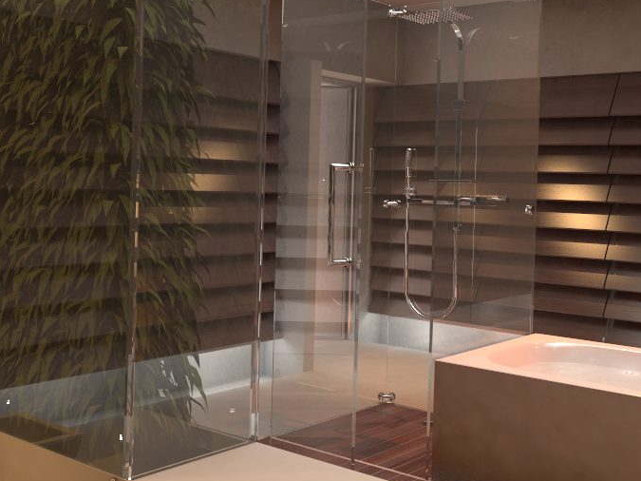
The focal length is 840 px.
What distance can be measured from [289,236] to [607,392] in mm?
1567

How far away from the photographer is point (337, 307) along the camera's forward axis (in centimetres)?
338

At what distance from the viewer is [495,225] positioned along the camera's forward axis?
12.5 ft

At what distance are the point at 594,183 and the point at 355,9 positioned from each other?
9.49 feet

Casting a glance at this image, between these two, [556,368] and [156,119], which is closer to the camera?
[156,119]

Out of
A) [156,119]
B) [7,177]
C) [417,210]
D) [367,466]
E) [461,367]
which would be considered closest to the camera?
[156,119]

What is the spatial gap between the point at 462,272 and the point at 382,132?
1235 mm

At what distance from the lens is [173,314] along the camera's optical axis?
1.78 m

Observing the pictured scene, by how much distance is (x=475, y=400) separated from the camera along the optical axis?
3.34m

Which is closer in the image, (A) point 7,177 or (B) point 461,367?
(A) point 7,177

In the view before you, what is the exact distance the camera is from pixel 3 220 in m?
2.02

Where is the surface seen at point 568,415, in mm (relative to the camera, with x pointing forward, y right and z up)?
(3080, 910, -643)

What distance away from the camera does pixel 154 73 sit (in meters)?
1.70

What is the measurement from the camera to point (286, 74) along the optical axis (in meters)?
3.90

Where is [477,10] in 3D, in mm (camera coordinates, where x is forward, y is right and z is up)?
(3579, 680, 997)

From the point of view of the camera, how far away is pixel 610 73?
5.46 metres

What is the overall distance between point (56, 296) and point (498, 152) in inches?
94.8

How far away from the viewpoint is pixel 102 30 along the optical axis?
5.75ft

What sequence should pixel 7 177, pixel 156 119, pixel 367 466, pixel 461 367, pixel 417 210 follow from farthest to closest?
1. pixel 417 210
2. pixel 367 466
3. pixel 461 367
4. pixel 7 177
5. pixel 156 119

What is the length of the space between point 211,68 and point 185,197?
28cm

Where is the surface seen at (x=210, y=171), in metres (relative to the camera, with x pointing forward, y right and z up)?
(1.83, -0.24, 0.15)

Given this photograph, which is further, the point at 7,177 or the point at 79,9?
the point at 7,177

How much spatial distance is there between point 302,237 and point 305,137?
438 mm
